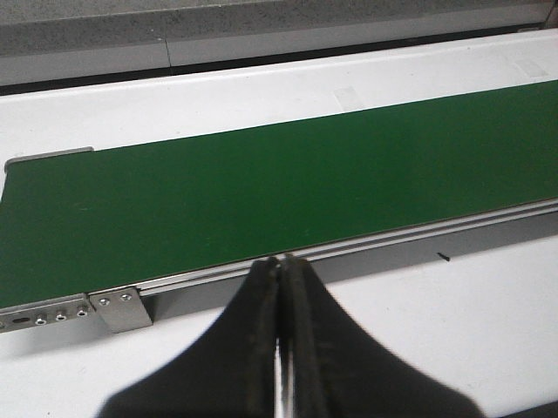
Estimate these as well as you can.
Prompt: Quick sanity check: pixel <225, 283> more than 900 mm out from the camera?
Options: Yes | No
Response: No

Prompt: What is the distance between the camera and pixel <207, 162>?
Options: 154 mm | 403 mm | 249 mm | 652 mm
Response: 403 mm

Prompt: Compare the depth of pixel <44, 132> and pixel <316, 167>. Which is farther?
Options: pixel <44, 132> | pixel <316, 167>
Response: pixel <44, 132>

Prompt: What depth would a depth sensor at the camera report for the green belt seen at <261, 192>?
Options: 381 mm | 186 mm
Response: 381 mm

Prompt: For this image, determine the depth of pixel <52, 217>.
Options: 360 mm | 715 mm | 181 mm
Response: 360 mm

